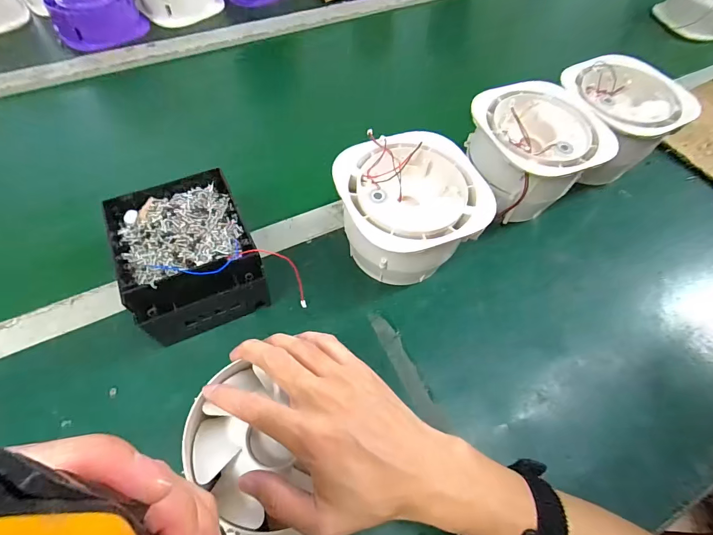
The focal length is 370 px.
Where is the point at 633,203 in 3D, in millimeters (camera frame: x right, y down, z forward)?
(378, -85, 517)

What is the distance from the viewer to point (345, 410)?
21.8 centimetres

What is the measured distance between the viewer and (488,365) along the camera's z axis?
0.37 meters

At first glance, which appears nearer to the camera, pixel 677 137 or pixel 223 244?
pixel 223 244

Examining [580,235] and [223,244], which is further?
[580,235]

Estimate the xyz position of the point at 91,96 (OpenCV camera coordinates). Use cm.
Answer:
(-42.6, -27.3, 60.0)

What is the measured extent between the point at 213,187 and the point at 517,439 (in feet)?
1.27

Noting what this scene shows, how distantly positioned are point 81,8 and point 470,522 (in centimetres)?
83.7

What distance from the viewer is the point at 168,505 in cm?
11.1

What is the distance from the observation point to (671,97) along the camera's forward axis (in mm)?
490

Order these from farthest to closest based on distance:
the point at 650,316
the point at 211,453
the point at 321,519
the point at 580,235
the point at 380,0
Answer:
the point at 380,0, the point at 580,235, the point at 650,316, the point at 211,453, the point at 321,519

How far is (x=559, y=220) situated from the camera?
0.49m

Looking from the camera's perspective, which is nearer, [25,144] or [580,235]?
[580,235]

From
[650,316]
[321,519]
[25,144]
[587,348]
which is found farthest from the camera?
[25,144]

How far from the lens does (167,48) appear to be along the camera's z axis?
62.8 cm

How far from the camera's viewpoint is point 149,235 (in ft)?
1.15

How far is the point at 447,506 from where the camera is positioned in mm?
208

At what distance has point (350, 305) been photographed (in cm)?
39.7

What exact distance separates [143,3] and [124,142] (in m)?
0.25

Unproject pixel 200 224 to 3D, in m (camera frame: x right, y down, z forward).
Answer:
(-0.150, -0.041, 0.356)

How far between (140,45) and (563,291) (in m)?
0.75

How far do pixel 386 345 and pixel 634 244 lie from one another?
0.34 m

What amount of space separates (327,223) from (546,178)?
24.2 centimetres
